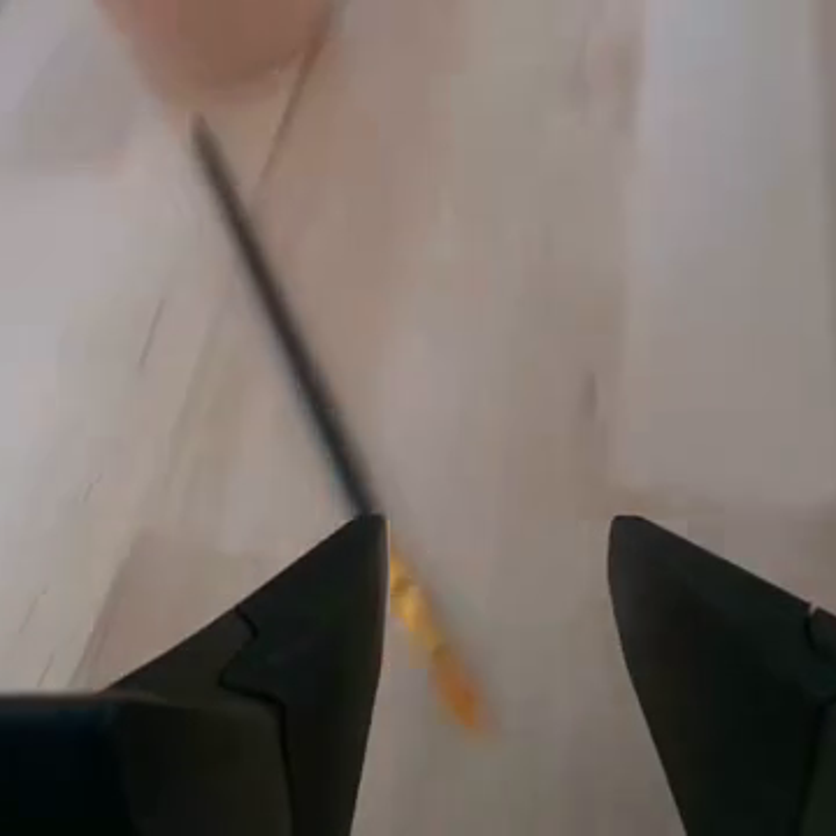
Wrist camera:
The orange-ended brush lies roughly 33mm from the fingertips.
